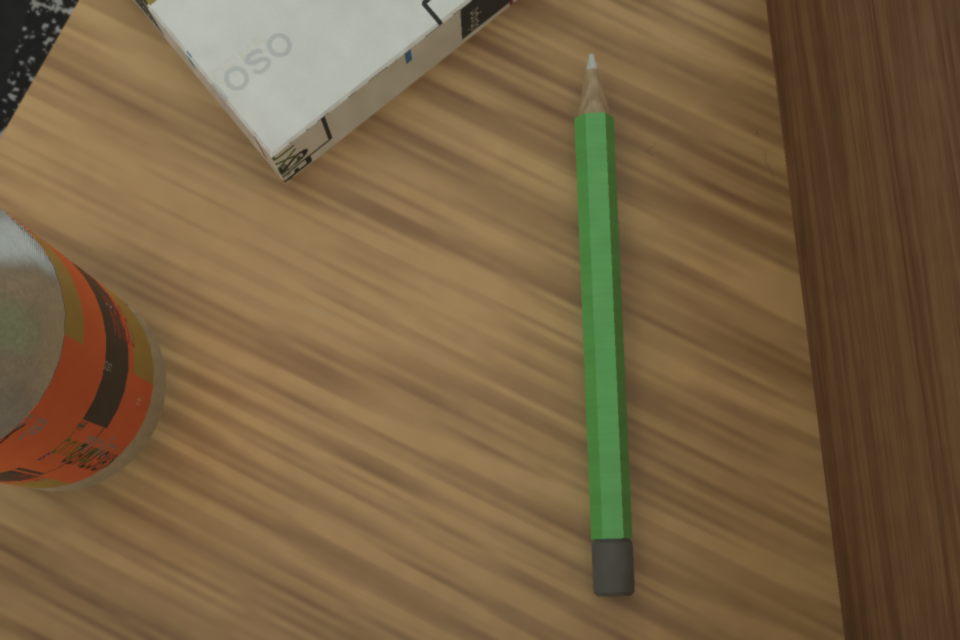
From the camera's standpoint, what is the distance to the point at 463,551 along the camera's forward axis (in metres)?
0.391

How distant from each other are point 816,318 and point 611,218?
5.8 cm

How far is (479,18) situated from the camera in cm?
40.6

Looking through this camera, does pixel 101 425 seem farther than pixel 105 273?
No

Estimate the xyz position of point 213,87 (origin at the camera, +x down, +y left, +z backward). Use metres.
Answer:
(-0.059, 0.068, -0.386)

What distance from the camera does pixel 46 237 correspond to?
40.6 cm

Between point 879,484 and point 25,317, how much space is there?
0.187m

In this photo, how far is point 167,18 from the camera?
388mm

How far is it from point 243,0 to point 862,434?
0.188 m

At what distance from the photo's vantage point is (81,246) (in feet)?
1.332

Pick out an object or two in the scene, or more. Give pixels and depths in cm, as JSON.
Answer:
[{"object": "pencil", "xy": [603, 343], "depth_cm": 39.0}]

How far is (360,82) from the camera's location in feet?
1.262

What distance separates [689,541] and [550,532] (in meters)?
0.036

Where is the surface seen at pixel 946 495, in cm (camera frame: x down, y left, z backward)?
(3.4, -8.9, -29.1)

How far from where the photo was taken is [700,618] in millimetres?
388

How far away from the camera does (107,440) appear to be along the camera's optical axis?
14.28 inches

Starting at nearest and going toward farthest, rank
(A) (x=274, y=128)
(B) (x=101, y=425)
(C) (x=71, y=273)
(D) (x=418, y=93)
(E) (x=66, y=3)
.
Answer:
(C) (x=71, y=273), (B) (x=101, y=425), (A) (x=274, y=128), (D) (x=418, y=93), (E) (x=66, y=3)

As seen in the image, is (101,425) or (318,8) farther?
(318,8)
